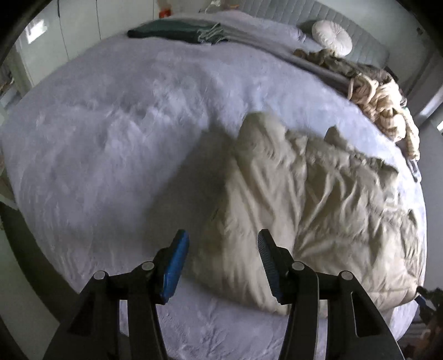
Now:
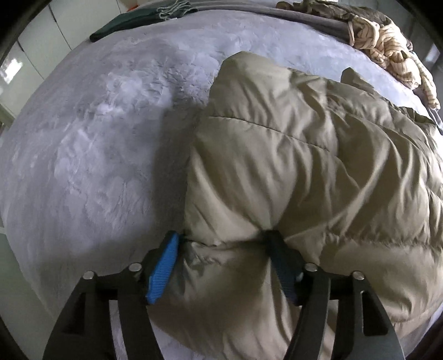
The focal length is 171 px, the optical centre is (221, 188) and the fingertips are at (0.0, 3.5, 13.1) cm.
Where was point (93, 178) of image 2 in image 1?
[146, 163]
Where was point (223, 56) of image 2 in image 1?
[247, 98]
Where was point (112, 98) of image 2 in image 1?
[161, 106]
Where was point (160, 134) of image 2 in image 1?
[199, 147]
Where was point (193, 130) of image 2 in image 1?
[225, 151]
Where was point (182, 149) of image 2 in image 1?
[215, 161]
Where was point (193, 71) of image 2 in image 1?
[226, 106]
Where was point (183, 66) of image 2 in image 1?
[220, 100]
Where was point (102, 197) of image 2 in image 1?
[153, 179]
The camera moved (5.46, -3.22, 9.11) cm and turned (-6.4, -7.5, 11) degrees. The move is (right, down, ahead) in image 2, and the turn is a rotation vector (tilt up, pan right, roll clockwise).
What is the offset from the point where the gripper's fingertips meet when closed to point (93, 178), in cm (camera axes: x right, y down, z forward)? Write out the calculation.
Match in image 1: (146, 163)
Lens distortion: too large to triangulate
Depth ≈ 15.1 cm
Right of the camera ≈ -14.2 cm
Down from the camera ≈ -1.1 cm
Offset = (right, down, depth) − fingertips = (-14.2, -1.1, 15.1) − (0.0, 3.5, 13.1) = (-14.2, -4.6, 2.0) cm
Between the fingers? no
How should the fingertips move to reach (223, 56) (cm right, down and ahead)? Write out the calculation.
Match in image 1: (247, 98)
Lens distortion: large, but it has little effect on this depth
Without the rotation = (247, 98) rotated by (6.4, 7.5, -11) degrees = (252, 64)
Shift in x = 252 − 223 = 29 px
Pixels from centre = 252 − 221 = 31 px
Depth = (focal length × move right − pixels from centre × move ahead) ÷ shift = (171 × 5.46 − 31 × 9.11) ÷ 29 = (933.66 − 282.41) ÷ 29 = 651.25 ÷ 29 = 22.5 cm
Right of the camera ≈ 0.3 cm
Down from the camera ≈ -22.3 cm
Offset = (right, down, depth) − fingertips = (0.3, -22.3, 22.5) − (0.0, 3.5, 13.1) = (0.3, -25.8, 9.4) cm
Between the fingers? no
